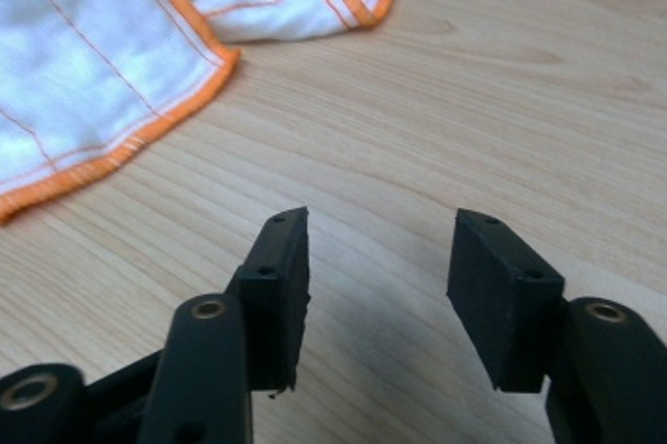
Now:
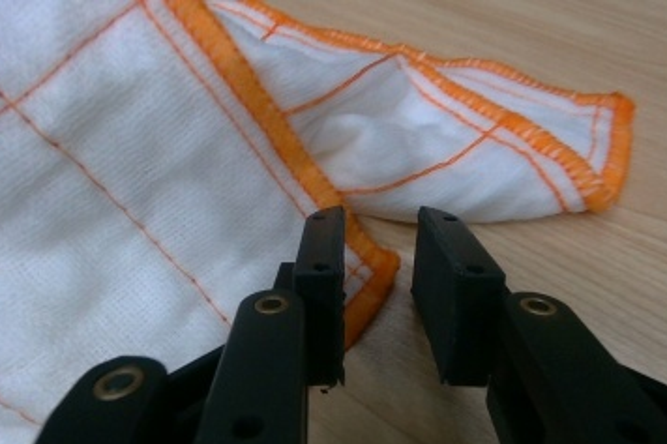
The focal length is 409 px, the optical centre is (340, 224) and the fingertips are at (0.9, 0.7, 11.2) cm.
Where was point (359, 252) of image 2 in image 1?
[217, 53]
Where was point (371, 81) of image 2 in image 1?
out of view
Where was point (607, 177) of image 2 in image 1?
[377, 12]
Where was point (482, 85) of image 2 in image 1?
out of view
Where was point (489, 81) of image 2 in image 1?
out of view
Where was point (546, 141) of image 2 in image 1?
out of view
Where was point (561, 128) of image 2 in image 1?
out of view
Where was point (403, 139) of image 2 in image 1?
out of view
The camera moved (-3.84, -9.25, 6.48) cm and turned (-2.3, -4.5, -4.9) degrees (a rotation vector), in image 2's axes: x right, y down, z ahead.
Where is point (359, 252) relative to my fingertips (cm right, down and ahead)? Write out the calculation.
Match in image 1: (217, 53)
Lens distortion: small
Corrected for the turn = (217, 53) rotated by (2.3, 4.5, 4.9) degrees = (265, 28)
Shift in y = 28 - 252 = -224 px
Pixels from centre = 28 - 224 = -196 px
Depth = (focal length · move down - pixels from centre · move ahead) / shift = (409 · (-9.25) - (-196) · 6.48) / (-224) = (-3783.25 - (-1270.08)) / (-224) = -2513.17 / (-224) = 11.2 cm
Right of the camera = (x - centre x) · depth / focal length = (359 - 340) · 11.2 / 409 = 0.5 cm
Down from the camera = (y - centre y) · depth / focal length = (252 - 224) · 11.2 / 409 = 0.8 cm
From the fingertips = (right, down, depth) - fingertips = (0.5, 0.8, 11.2) - (0.9, 0.7, 11.2) = (-0.4, 0.1, 0.0) cm
Between the fingers? yes
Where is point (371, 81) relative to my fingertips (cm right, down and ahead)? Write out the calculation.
Match in image 1: out of view, so can't triangulate
Depth by eye ≈ 12.9 cm
Right of the camera = (x - centre x) · depth / focal length = (371 - 340) · 12.9 / 409 = 1.0 cm
Down from the camera = (y - centre y) · depth / focal length = (81 - 224) · 12.9 / 409 = -4.5 cm
From the fingertips = (right, down, depth) - fingertips = (1.0, -4.5, 12.9) - (0.9, 0.7, 11.2) = (0.1, -5.2, 1.7) cm
Between the fingers? no
